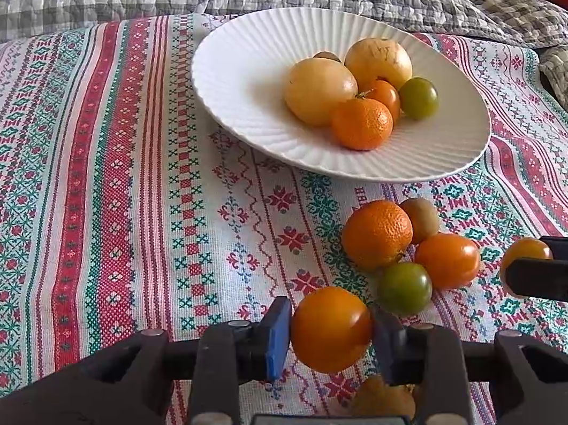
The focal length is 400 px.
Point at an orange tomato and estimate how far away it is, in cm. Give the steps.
Location: (447, 256)
Endpoints: (447, 233), (447, 288)
Size in pixels = 288 − 233 = 55 px
Actual size ≈ 2.9 cm
Distance from the camera = focal length × actual size / size in pixels = 400 × 2.9 / 55 = 21.1 cm
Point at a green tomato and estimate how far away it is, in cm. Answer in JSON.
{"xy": [406, 283], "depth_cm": 18.8}
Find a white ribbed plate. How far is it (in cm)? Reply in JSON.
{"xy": [239, 70], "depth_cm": 26.0}
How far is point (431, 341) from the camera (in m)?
0.097
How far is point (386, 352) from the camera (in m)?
0.110
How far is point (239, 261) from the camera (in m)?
0.195
